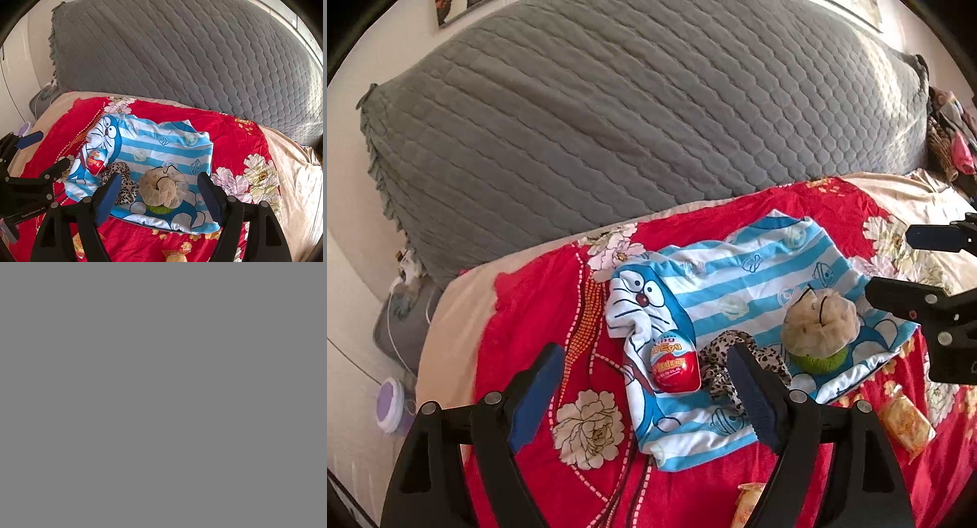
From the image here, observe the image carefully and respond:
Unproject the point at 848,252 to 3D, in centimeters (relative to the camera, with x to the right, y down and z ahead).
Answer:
(31.8, -4.1, 30.4)

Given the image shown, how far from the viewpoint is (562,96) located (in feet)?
1.13

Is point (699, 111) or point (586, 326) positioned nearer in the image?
point (586, 326)

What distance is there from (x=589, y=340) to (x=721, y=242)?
215mm

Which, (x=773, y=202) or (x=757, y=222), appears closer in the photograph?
(x=757, y=222)

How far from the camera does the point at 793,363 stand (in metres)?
0.23

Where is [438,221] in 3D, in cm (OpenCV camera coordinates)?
(-46.9, -12.8, 40.7)

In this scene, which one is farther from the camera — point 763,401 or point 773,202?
point 773,202

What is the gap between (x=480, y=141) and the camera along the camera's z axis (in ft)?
1.14

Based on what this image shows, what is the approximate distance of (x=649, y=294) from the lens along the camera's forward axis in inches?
11.95

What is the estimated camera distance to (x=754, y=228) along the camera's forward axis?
318 mm

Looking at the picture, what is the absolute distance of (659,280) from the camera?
0.32 m

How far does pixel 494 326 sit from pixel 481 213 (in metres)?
0.26

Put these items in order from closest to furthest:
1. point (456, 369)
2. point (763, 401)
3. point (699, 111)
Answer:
1. point (763, 401)
2. point (456, 369)
3. point (699, 111)

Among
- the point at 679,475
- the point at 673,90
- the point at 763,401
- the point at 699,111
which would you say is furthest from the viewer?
the point at 699,111

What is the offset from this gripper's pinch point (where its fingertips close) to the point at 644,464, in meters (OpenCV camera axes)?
(-0.004, 0.150, 0.068)

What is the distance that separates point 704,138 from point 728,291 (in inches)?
12.60

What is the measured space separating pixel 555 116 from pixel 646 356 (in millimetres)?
424

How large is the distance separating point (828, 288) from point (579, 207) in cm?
45.8

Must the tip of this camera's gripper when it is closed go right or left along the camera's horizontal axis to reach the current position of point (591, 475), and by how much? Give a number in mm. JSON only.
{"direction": "left", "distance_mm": 56}

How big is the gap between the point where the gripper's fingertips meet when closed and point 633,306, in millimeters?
153

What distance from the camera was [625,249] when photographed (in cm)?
41.4

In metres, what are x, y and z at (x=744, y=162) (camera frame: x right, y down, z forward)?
(0.211, -0.253, 0.477)

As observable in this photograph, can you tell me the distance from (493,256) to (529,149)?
255 millimetres

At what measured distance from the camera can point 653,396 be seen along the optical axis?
232mm

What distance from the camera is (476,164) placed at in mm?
371

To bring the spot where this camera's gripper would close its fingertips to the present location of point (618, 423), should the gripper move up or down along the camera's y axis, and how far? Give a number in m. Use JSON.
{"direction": "down", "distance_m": 0.116}
